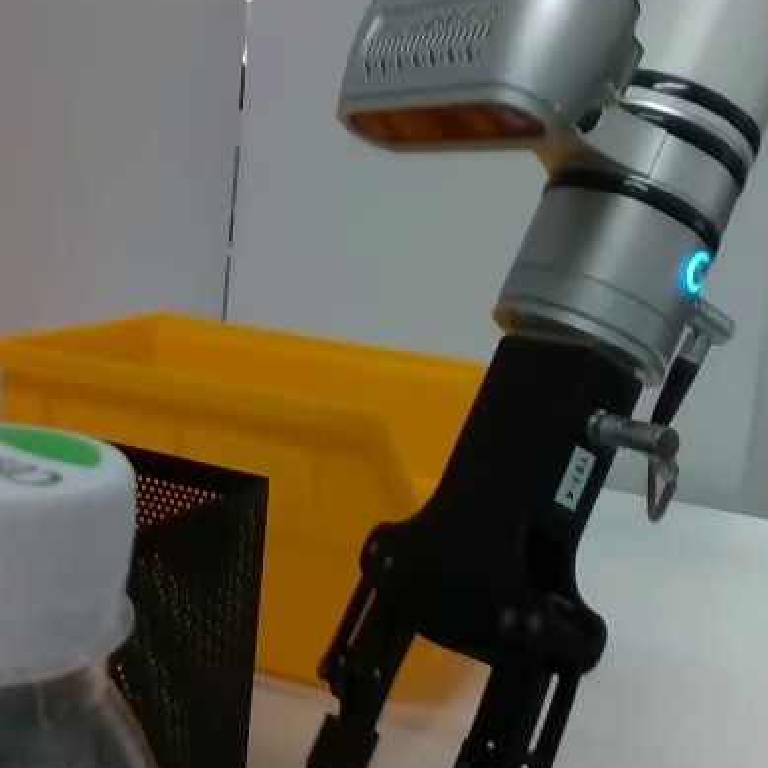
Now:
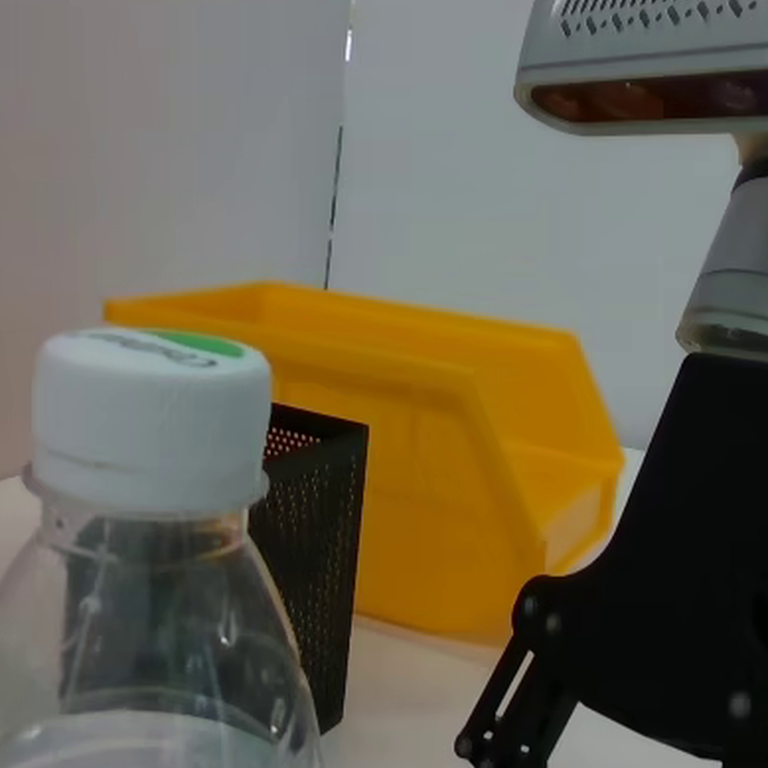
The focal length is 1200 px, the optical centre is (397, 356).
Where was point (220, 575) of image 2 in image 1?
[70, 739]
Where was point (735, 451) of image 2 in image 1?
moved
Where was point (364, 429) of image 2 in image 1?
[263, 481]
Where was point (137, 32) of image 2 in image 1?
[14, 49]
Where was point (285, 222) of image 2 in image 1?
[179, 247]
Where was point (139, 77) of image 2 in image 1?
[17, 97]
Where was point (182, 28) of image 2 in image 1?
[64, 45]
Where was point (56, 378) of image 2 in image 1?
out of view
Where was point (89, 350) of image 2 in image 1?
out of view
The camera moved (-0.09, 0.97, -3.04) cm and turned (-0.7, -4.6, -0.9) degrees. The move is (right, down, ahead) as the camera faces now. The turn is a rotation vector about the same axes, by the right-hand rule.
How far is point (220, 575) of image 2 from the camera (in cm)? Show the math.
Same point in image 1: (70, 739)
Lens distortion: small
Corrected for the turn = (70, 739) rotated by (0.7, 4.6, 0.9) degrees = (167, 712)
Disparity in y = 712 − 575 = 137 px
Pixels from centre = 712 − 356 = 356 px
Depth = (focal length × move down − pixels from centre × move ahead) / disparity = (1200 × 0.97 − 356 × (-3.04)) / 137 = (1164 − (-1082.24)) / 137 = 2246.24 / 137 = 16.4 cm
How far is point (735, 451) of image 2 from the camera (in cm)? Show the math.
Same point in image 1: it moved, so can't triangulate
Depth ≈ 27.4 cm
